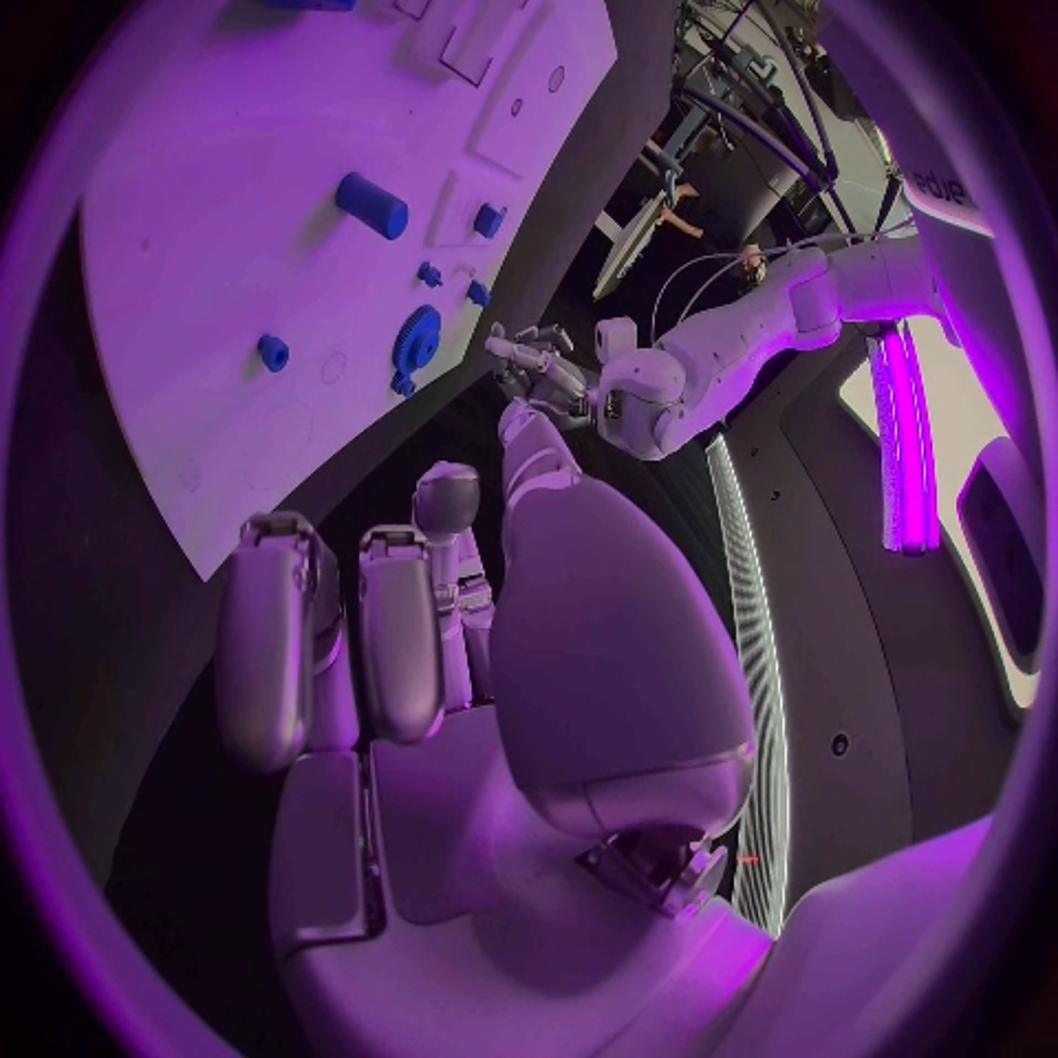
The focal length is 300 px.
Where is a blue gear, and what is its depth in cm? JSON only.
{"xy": [417, 342], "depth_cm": 25.5}
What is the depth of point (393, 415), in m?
0.343
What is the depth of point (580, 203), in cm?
41.0
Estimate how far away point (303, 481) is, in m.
0.230
